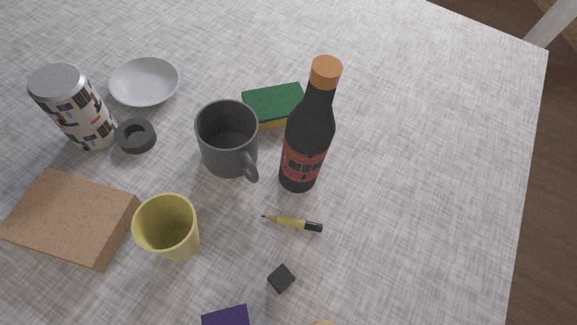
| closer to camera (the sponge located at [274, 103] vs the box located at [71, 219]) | The box |
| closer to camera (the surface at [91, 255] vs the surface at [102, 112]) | The surface at [91, 255] |
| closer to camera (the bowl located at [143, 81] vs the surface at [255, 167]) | The surface at [255, 167] |
